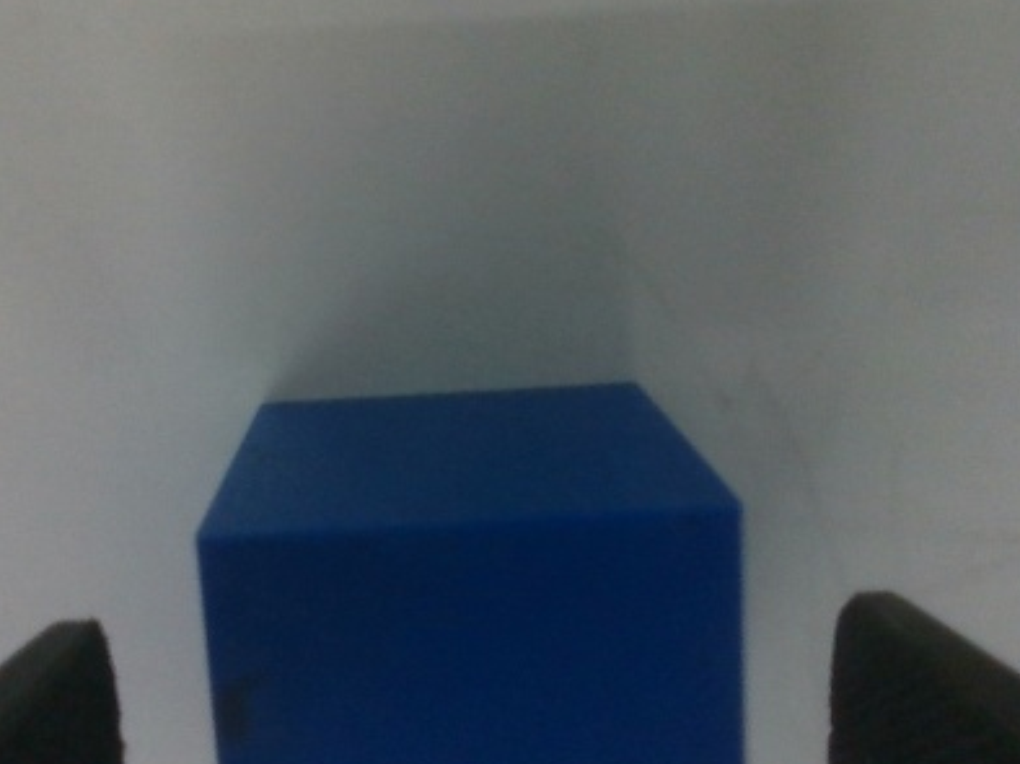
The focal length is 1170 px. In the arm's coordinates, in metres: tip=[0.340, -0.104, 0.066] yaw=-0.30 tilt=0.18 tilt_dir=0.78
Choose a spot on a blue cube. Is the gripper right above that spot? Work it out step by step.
Blue cube: at (475, 529)
Where the gripper would land: (486, 705)
Offset right in the picture ~ -0.002 m
Offset up in the picture ~ 0.022 m
Picture right, in the arm's axes = (cos(yaw), sin(yaw)) = (cos(-0.30), sin(-0.30)) = (0.955, -0.296)
Picture up, in the arm's axes = (-sin(yaw), cos(yaw)) = (0.296, 0.955)
Move = offset right * picture right + offset up * picture up = -0.002 * (0.955, -0.296) + 0.022 * (0.296, 0.955) = (0.005, 0.022) m
Goal = tip + move = (0.340, -0.104) + (0.005, 0.022) = (0.345, -0.082) m
Distance to move = sqrt(0.005**2 + 0.022**2) = 0.023 m
Lined up (within 0.02 m)? 0.023 >= 0.02, so no
